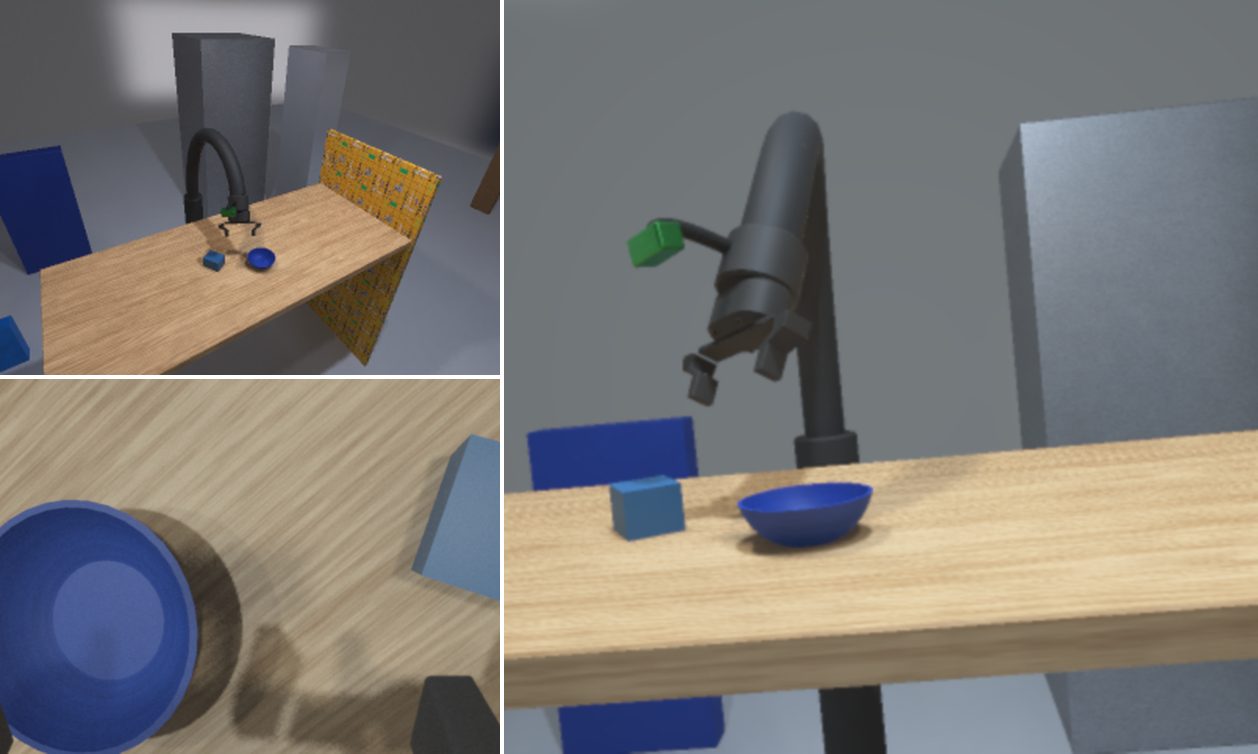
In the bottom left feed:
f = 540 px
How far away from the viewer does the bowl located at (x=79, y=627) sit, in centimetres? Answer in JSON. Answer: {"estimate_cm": 24.4}
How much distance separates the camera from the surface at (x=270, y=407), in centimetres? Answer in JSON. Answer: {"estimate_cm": 22.6}
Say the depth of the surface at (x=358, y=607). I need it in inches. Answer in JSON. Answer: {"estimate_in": 8.7}
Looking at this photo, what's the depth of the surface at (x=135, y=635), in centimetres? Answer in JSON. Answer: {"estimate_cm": 23.8}
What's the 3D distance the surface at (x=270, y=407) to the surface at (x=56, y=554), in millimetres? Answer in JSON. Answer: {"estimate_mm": 112}
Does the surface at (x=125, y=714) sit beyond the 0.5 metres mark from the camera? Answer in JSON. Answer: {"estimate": false}
